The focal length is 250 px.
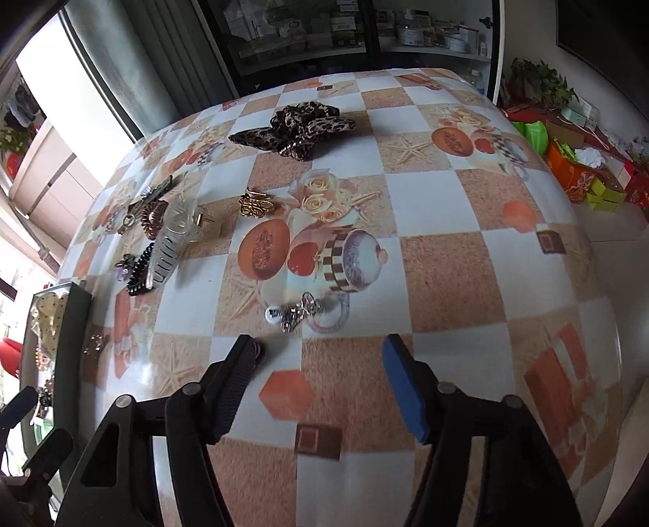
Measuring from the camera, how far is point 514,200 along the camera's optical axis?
0.145 meters

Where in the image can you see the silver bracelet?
[298,310]

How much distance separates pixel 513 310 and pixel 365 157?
17.4 cm

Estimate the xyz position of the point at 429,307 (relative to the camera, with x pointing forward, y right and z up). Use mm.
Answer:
(134, 65, -18)

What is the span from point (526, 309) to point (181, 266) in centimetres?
26.0

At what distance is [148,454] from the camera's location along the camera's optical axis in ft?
0.164

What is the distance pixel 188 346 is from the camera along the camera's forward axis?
0.510ft

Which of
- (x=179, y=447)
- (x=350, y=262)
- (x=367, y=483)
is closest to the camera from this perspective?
(x=179, y=447)

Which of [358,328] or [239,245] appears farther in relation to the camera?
[239,245]

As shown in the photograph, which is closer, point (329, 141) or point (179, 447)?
point (179, 447)

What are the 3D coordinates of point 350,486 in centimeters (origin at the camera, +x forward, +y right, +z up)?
(9.8, 1.7, -11.2)

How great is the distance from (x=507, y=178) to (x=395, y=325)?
0.163 meters

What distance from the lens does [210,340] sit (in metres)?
0.154

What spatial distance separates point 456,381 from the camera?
4.38 inches

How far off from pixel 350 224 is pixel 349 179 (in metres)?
0.049

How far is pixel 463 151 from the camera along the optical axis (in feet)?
0.595

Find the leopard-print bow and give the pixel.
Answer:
(296, 128)

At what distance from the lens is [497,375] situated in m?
0.105

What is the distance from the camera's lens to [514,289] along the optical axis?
121 mm
